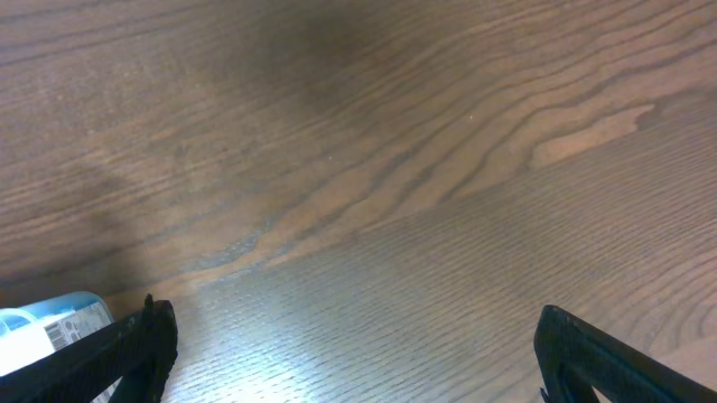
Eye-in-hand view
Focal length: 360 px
Query: Not the pixel distance, the real one: how far is the surface at (617, 137) from the surface at (341, 20), in millimeters? Format: JSON
Result: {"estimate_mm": 245}
Query: How far is the surface at (375, 224) from me, looking through this camera, in millimeters? Format: JSON
Result: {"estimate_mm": 276}
Query: How far into the scene is the surface at (422, 45), counting from the camera, in millimeters? Format: JSON
Result: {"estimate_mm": 285}
Query: How far does the camera sit from the surface at (617, 137), in millimeters? Format: JSON
Result: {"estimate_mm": 298}
Query: how far away is the surface at (192, 344) from the camera in this shot
(Unit: millimeters) Format: JSON
Result: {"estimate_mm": 260}
